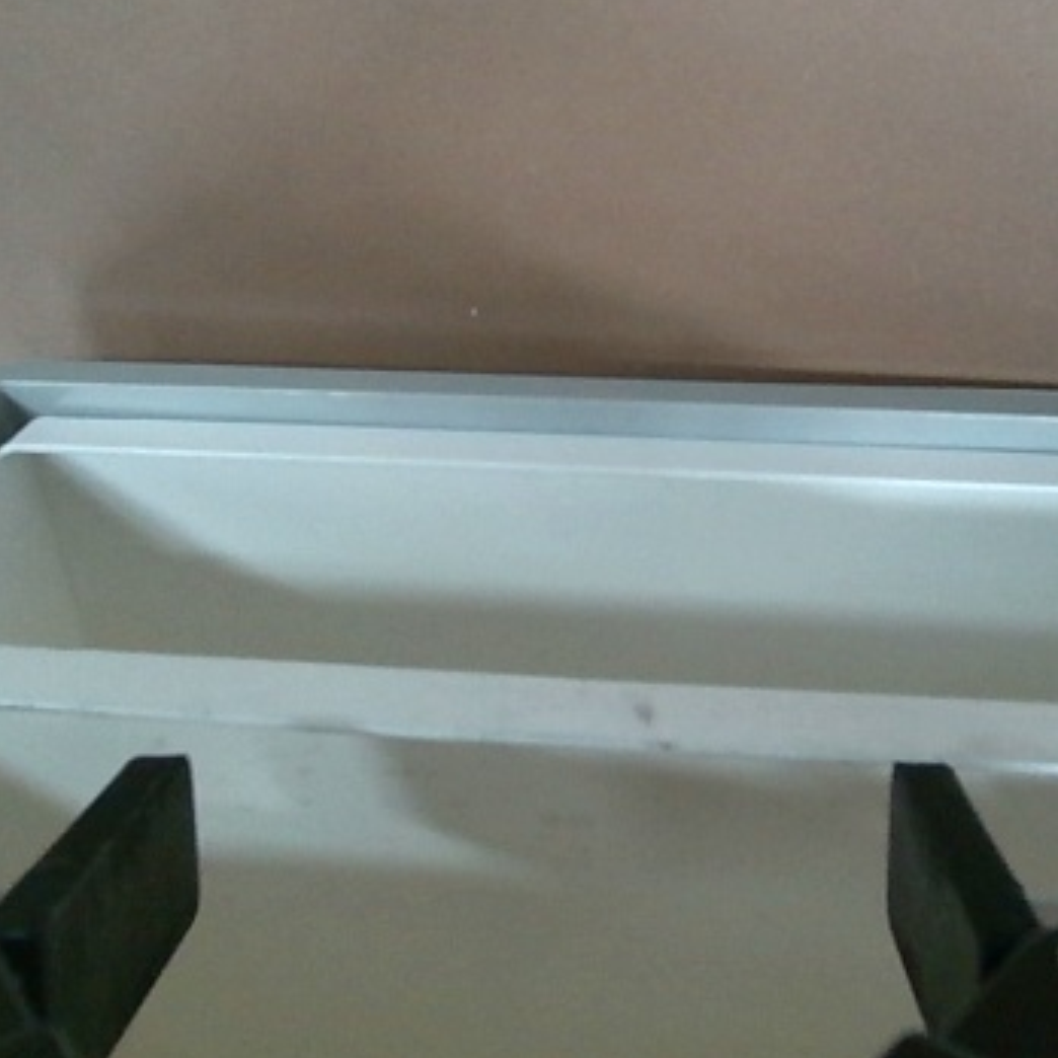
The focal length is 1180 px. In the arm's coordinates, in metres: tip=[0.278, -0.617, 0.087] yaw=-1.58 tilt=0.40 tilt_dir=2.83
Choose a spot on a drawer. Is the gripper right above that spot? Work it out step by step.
Drawer: pixel (643, 706)
Going straight down, the gripper lands at: (543, 829)
Offset right in the image ~ 0.014 m
Offset up in the image ~ 0.020 m
Image right, in the arm's axes = (cos(yaw), sin(yaw)) = (cos(-1.58), sin(-1.58)) = (-0.009, -1.000)
Image up, in the arm's axes = (-sin(yaw), cos(yaw)) = (1.000, -0.009)
Move = offset right * image right + offset up * image up = 0.014 * (-0.009, -1.000) + 0.020 * (1.000, -0.009) = (0.020, -0.014) m
Target = tip + move = (0.278, -0.617) + (0.020, -0.014) = (0.298, -0.631) m
Length of the move = sqrt(0.020**2 + (-0.014)**2) = 0.024 m
Lined up (within 0.02 m)? 0.024 >= 0.02, so no
